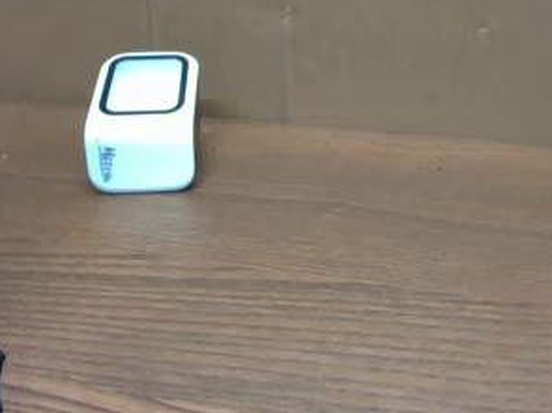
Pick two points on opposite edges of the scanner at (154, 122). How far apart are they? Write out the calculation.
Physical size ≈ 9.4 cm
Edge pixels: (85, 122), (199, 122)
Apparent size = 199 − 85 = 114 px
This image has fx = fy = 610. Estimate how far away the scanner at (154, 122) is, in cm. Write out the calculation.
Depth = focal length × physical size / apparent size = 610 × 9.4 / 114 = 50.3 cm
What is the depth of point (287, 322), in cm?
37.2
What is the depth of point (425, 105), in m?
0.62
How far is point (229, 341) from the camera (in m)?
0.36
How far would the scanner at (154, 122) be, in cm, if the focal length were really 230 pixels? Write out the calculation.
Depth = focal length × physical size / apparent size = 230 × 9.4 / 114 = 19.0 cm
